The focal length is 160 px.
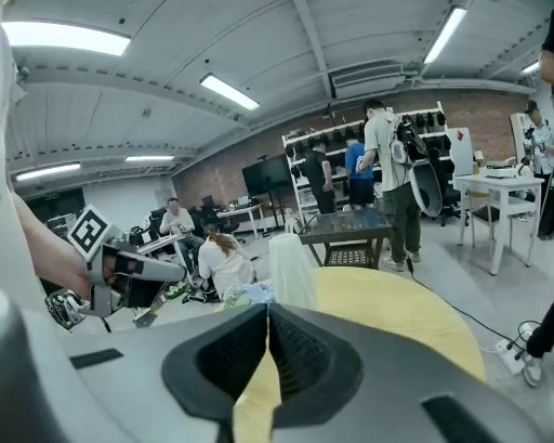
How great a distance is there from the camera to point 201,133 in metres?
3.680

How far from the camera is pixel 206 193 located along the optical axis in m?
4.845

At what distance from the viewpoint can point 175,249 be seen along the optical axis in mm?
2096

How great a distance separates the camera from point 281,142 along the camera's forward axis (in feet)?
11.772

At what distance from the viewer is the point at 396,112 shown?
8.308 ft

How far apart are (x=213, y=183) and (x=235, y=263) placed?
3.827 metres

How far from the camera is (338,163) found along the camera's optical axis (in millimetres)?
2788

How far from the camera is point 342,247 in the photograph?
1.507 m

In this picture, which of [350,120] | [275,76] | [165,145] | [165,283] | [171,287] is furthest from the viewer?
[165,145]

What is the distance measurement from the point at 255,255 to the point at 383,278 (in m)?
2.555

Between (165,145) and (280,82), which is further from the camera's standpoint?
(165,145)

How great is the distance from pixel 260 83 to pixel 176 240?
2.935 meters

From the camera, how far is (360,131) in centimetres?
246.6

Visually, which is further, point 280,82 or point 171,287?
point 280,82

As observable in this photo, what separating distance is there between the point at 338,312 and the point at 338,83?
11.259 ft

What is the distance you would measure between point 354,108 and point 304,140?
1.367 m

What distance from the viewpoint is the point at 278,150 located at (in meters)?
3.662

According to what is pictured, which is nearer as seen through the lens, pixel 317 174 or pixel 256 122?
pixel 317 174

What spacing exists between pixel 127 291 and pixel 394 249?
1.843 m

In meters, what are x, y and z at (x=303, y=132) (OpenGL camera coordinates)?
(0.531, 1.758, -3.003)

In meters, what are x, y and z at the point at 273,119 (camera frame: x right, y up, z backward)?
(-0.075, 2.376, -3.472)

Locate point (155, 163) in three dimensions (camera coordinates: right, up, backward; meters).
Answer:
(-3.596, 1.765, -4.020)

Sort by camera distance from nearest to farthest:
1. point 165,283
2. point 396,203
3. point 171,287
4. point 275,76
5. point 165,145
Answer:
point 165,283
point 396,203
point 171,287
point 275,76
point 165,145
